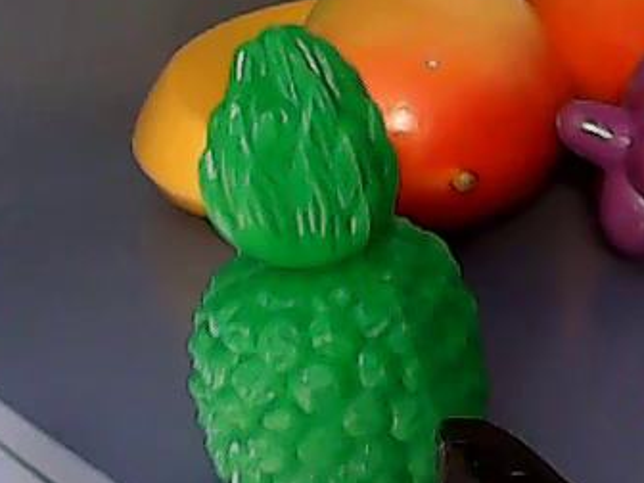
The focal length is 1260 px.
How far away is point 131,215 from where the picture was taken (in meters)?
0.311

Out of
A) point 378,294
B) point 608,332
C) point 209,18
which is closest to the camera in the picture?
point 378,294

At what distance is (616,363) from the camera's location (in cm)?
22.4

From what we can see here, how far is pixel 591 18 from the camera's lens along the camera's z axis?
0.293 metres

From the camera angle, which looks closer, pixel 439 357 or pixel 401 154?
pixel 439 357

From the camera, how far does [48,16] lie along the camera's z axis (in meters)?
0.330

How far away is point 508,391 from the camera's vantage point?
8.55 inches

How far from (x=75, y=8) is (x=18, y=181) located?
4.9cm

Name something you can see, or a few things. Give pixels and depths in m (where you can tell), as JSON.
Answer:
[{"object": "mango", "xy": [462, 100], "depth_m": 0.247}, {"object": "yellow fruit", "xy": [194, 110]}]

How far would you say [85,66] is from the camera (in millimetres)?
341

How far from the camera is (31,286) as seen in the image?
0.281 m

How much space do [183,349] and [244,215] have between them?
0.302 feet

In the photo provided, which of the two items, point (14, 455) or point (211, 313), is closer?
point (211, 313)

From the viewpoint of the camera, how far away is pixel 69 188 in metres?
0.330

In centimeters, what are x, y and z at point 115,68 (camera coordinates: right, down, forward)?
(-5.7, -4.8, 34.7)

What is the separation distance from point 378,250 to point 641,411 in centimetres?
6.9

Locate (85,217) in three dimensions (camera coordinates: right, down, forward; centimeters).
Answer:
(-5.9, -0.6, 31.2)

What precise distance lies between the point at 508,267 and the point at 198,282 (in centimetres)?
6.7
